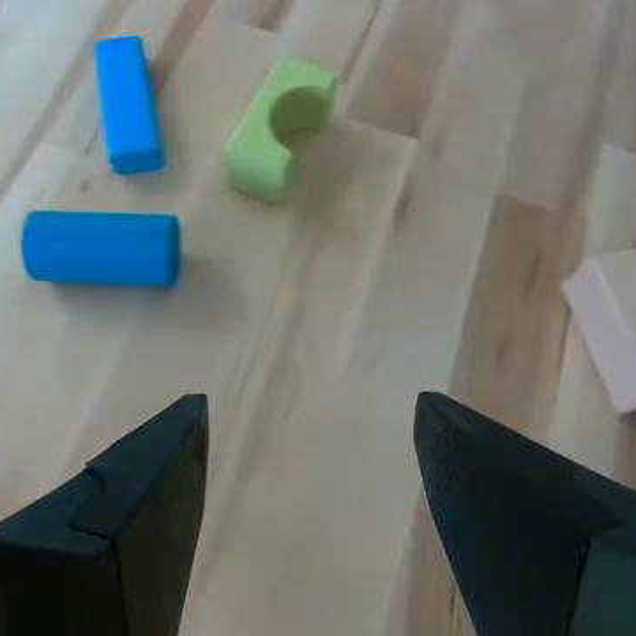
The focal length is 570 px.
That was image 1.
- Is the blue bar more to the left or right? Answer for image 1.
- left
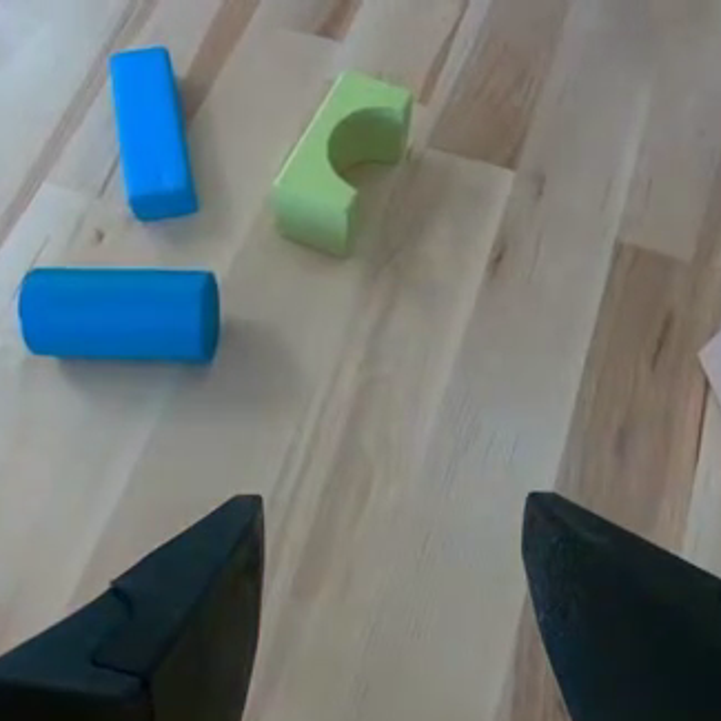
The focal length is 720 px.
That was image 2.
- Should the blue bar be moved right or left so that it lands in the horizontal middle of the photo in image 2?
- right
